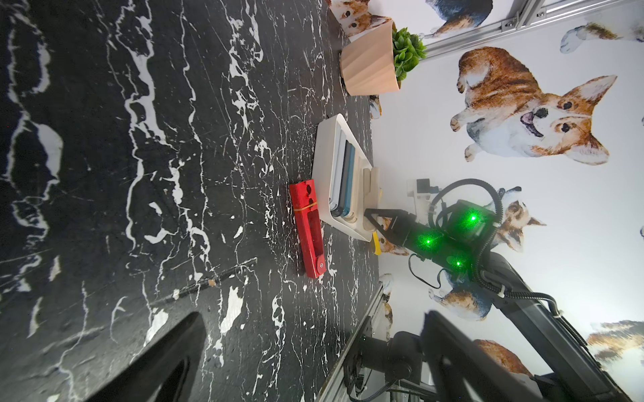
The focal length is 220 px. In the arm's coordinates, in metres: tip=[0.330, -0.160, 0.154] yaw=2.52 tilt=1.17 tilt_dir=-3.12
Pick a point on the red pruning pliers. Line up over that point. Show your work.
Red pruning pliers: at (309, 229)
Where the gripper would land: (139, 284)
Error right in the image ~ 0.210 m
Error up in the image ~ 0.032 m
Image right, in the arm's axes = (cos(yaw), sin(yaw)) = (cos(2.52), sin(2.52)) = (-0.813, 0.582)
Image up, in the arm's axes = (-sin(yaw), cos(yaw)) = (-0.582, -0.813)
Move = error right * image right + error up * image up = 0.210 * (-0.813, 0.582) + 0.032 * (-0.582, -0.813) = (-0.189, 0.096) m
New position = tip + move = (0.330, -0.160) + (-0.189, 0.096) = (0.141, -0.064) m
Length of the move = sqrt((-0.189)**2 + 0.096**2) = 0.212 m
Lined up before the move (within 0.02 m)? 0.212 >= 0.02, so no
